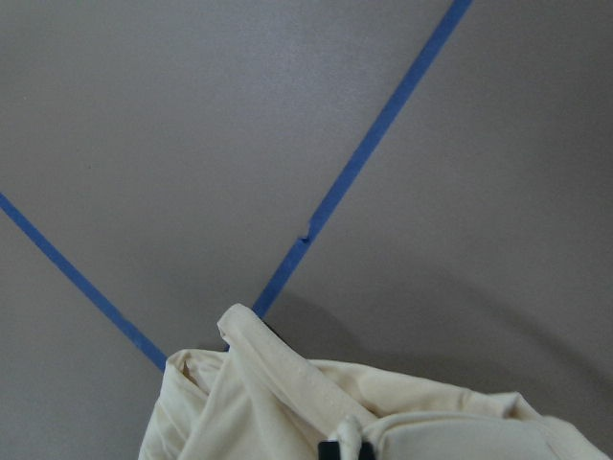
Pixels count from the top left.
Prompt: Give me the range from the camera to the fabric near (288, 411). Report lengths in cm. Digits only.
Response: 25.0

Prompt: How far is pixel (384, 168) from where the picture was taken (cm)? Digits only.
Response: 27.1

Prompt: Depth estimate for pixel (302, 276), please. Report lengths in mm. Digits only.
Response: 279

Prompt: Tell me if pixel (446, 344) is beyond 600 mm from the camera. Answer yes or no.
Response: no

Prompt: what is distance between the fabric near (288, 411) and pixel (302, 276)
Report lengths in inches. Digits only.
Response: 3.1

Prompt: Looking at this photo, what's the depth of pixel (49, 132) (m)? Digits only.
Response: 0.377

